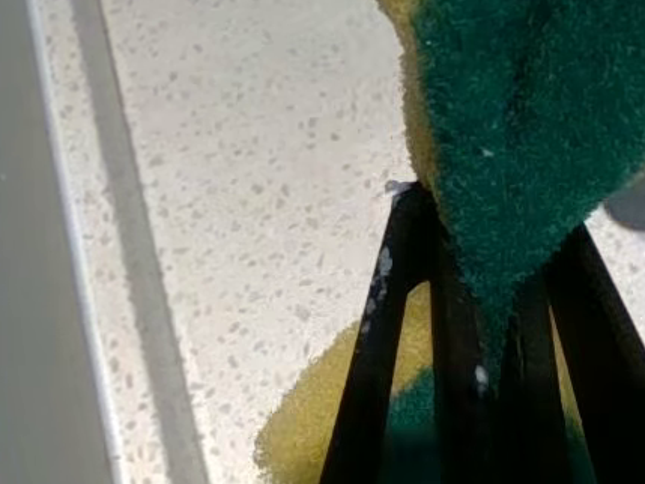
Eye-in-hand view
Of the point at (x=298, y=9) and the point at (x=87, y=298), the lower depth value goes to the point at (x=87, y=298).
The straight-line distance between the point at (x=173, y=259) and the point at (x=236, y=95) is 2.8 in.
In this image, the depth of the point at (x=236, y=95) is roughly 15.0 in.
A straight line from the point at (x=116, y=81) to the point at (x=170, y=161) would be 1.6 in long.
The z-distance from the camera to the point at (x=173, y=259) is 14.1 in.
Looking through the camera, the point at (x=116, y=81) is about 15.2 in away.
